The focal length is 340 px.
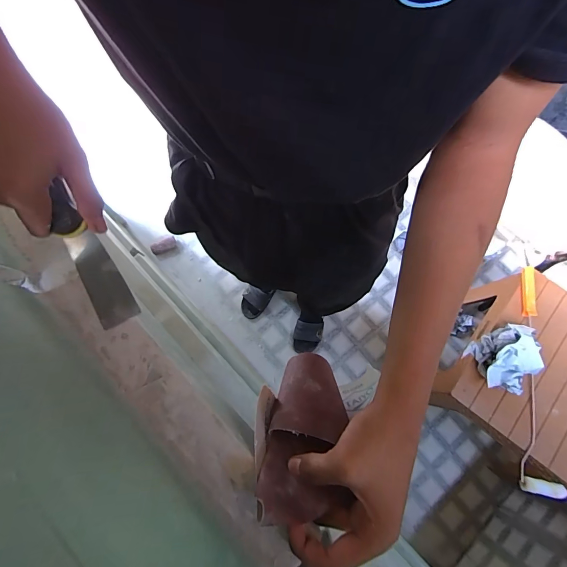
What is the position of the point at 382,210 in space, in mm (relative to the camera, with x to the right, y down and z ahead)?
(124, -92, 425)

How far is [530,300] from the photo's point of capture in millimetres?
949

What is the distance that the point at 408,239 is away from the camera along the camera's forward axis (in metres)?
0.330

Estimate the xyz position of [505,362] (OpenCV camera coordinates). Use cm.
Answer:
(54.7, 19.5, 83.4)

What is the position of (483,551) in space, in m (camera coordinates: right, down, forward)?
(0.630, 0.845, 1.069)

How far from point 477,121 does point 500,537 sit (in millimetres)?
1322

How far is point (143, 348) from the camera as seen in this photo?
0.302 meters

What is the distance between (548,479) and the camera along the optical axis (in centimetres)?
82.1

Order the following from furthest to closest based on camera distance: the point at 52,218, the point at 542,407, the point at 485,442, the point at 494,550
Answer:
the point at 485,442 → the point at 494,550 → the point at 542,407 → the point at 52,218

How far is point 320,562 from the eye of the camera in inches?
9.39

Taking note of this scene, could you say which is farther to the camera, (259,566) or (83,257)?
(83,257)

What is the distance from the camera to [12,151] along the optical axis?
0.780 feet

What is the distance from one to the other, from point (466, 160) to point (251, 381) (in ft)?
3.879

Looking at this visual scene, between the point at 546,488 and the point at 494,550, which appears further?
the point at 494,550

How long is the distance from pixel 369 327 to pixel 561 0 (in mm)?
1283

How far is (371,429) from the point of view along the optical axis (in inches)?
10.22

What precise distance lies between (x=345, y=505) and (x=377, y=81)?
31.4cm

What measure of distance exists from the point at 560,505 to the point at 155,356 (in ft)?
4.284

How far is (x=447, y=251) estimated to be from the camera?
0.290 meters

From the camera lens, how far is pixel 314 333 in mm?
1355

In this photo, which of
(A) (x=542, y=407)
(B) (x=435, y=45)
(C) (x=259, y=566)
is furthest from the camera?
(A) (x=542, y=407)

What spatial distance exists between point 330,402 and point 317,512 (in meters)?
0.093
